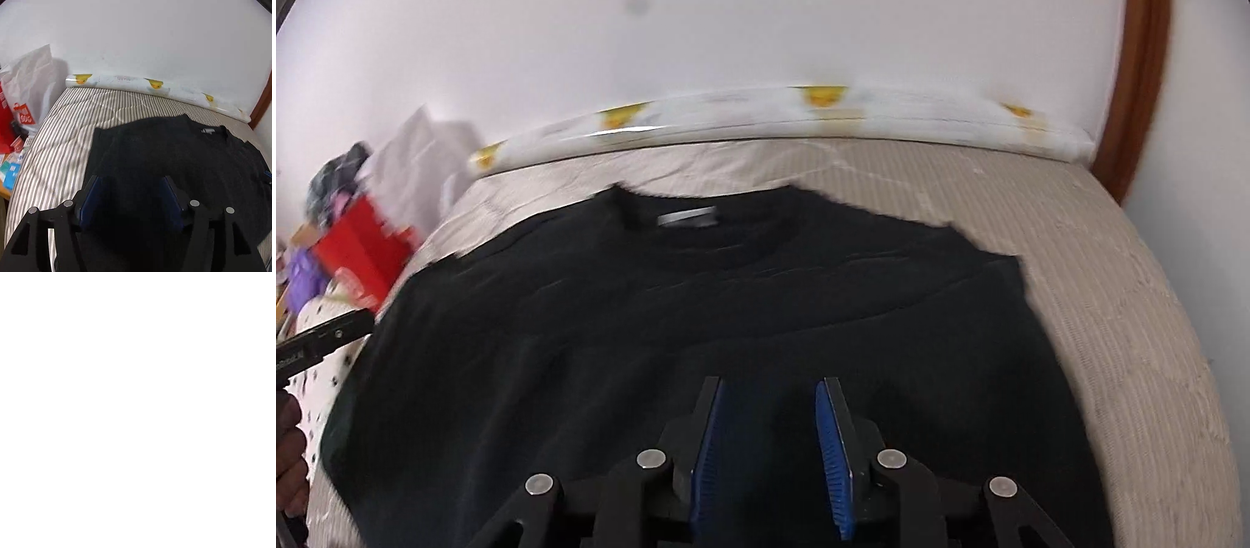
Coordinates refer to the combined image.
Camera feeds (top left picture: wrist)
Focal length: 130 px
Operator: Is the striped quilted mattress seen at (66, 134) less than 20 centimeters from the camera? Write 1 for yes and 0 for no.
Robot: 0
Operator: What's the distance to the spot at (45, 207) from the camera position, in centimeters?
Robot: 13.3 centimeters.
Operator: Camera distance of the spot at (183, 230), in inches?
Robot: 2.3 inches.
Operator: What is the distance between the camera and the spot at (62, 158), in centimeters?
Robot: 19.8 centimeters.
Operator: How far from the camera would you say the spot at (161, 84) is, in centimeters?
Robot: 42.4 centimeters.
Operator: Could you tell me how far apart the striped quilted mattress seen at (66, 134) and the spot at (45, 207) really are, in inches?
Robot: 5.9 inches.
